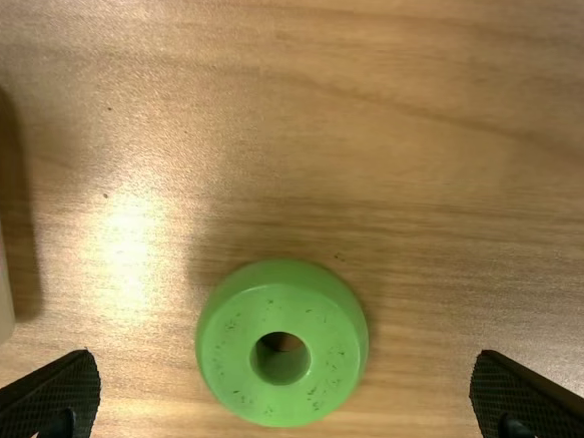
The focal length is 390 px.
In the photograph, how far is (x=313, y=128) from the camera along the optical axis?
0.117m

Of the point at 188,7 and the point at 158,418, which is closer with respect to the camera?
the point at 188,7

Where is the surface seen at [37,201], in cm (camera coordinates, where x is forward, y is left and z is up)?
(12.3, 8.2, 0.6)

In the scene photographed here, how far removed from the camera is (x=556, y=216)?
0.403ft

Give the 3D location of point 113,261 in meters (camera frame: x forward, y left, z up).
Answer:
(0.127, 0.059, -0.014)

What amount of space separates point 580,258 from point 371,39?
0.096m

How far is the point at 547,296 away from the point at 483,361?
0.189ft

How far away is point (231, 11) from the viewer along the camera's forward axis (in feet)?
0.362

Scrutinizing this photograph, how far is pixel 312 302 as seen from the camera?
108 mm

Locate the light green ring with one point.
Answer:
(281, 378)

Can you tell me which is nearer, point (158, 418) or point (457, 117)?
point (457, 117)

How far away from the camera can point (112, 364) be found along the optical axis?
0.443 ft

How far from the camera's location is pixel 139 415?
0.140 meters

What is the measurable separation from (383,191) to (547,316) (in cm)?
7.1

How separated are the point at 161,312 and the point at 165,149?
0.055 meters

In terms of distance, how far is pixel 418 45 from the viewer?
0.112m

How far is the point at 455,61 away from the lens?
11.3 centimetres
